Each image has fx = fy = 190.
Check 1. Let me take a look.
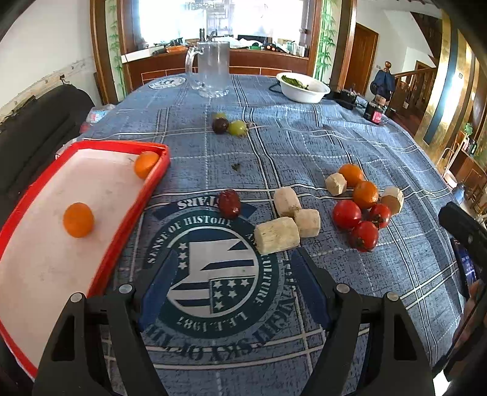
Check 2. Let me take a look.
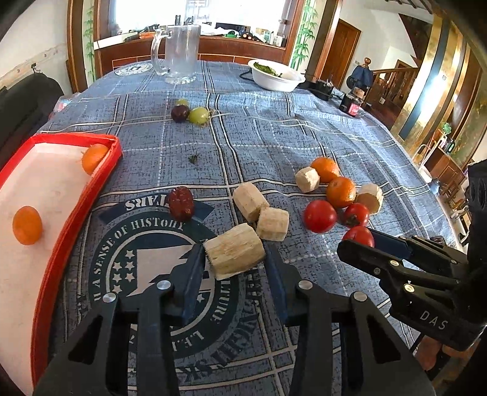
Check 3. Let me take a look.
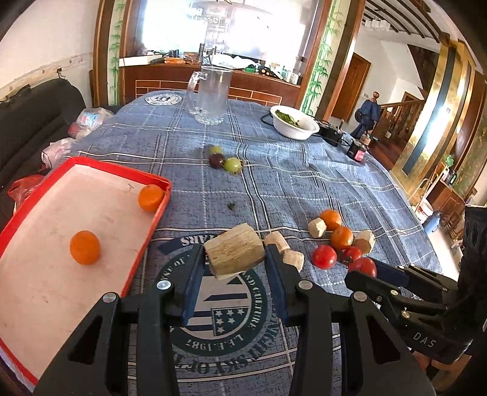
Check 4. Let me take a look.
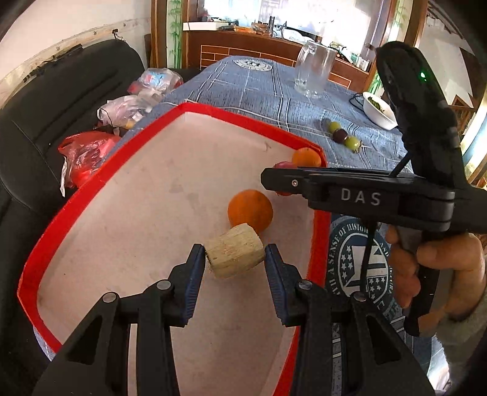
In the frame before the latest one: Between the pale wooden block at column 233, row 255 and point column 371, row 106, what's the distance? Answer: ~350.7 cm
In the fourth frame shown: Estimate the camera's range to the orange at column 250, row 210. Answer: It's 14.3 cm away.
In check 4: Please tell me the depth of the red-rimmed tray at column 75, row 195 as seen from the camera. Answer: It's 11.2 cm away.
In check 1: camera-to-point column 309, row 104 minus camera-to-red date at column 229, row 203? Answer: Depth difference is 18.1 cm.
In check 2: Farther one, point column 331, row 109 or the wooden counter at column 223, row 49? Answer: Looks like the wooden counter at column 223, row 49.
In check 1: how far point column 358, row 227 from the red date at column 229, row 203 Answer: roughly 13.3 cm
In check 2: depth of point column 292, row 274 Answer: The camera is 8.7 cm from point column 292, row 274.
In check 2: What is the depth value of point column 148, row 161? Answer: Depth: 19.1 cm.
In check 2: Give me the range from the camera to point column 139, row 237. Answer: Around 13.4 cm.
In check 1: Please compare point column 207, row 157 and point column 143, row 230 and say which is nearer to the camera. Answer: Closer: point column 143, row 230
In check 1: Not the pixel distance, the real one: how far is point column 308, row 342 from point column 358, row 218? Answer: Looks like 12.9 cm.
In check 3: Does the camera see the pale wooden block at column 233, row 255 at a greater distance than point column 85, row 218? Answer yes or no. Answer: No.
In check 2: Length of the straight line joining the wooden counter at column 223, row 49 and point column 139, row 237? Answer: It comes to 113.7 cm.
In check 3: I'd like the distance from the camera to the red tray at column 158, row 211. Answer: About 19.1 cm from the camera.
